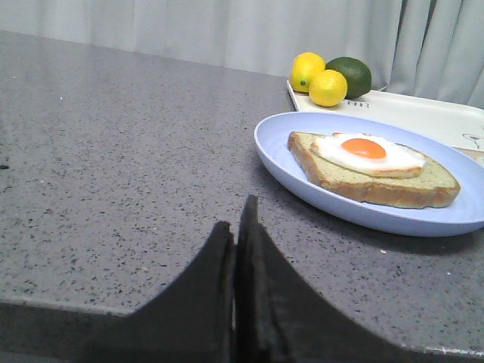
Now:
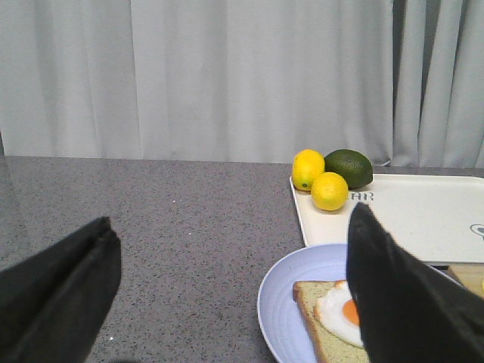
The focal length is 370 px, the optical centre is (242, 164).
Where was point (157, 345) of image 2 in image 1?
[146, 159]
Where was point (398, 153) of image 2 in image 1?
[396, 79]
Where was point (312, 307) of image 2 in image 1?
[310, 145]
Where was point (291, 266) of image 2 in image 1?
[288, 123]
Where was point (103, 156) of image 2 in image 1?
[92, 43]
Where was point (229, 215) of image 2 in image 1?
[223, 97]
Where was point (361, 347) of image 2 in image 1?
[359, 172]
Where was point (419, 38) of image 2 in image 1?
out of view
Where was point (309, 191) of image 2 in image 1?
[307, 92]
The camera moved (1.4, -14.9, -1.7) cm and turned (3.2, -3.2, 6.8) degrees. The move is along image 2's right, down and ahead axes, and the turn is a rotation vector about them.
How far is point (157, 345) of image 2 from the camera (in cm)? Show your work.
Match in image 1: (146, 159)
Lens distortion: small
Without the rotation = (146, 159) rotated by (-3.2, 3.2, -6.8) degrees = (169, 190)
Disparity in y = 190 − 345 = -155 px
Pixels from centre = 190 − 164 = 26 px
Depth = (focal length × move down − pixels from centre × move ahead) ÷ disparity = (370 × (-14.9) − 26 × (-1.7)) ÷ (-155) = (-5513 − (-44.2)) ÷ (-155) = -5468.8 ÷ (-155) = 35.3 cm
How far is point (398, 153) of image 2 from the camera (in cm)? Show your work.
Match in image 1: (396, 79)
Lens distortion: small
Without the rotation = (396, 79) rotated by (-3.2, 3.2, -6.8) degrees = (408, 80)
Disparity in y = 80 − 153 = -73 px
Pixels from centre = 80 − 164 = -84 px
Depth = (focal length × move down − pixels from centre × move ahead) ÷ disparity = (370 × (-14.9) − (-84) × (-1.7)) ÷ (-73) = (-5513 − 142.8) ÷ (-73) = -5655.8 ÷ (-73) = 77.5 cm
